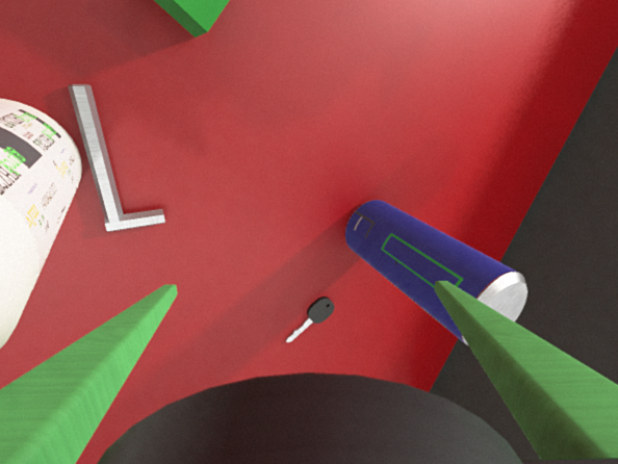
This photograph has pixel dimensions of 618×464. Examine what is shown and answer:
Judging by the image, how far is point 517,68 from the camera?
0.984 feet

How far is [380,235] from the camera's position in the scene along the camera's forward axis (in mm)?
245

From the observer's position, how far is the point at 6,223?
81 mm

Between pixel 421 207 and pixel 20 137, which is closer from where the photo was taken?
pixel 20 137

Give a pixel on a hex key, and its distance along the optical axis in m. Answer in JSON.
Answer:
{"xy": [103, 164], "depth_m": 0.177}

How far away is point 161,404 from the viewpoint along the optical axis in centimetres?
27.5

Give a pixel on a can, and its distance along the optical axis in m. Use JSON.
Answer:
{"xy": [430, 261], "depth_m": 0.207}

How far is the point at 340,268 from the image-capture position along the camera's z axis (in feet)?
0.998

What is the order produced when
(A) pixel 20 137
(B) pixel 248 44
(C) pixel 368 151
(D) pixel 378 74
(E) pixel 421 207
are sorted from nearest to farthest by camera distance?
(A) pixel 20 137
(B) pixel 248 44
(D) pixel 378 74
(C) pixel 368 151
(E) pixel 421 207

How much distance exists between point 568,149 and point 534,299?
19.1 cm

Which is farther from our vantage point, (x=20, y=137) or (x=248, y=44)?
(x=248, y=44)

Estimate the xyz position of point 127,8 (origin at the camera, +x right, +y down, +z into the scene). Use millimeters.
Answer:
(-91, -112, 161)

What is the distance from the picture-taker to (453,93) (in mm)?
277

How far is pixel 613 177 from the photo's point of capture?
35.5 centimetres

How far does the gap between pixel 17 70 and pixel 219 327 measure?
0.205 m

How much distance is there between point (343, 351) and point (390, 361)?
0.091 m

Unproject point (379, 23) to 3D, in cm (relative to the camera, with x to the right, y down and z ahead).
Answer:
(4.9, -14.6, 22.2)

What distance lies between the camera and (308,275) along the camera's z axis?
0.289m

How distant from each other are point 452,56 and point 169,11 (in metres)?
0.215
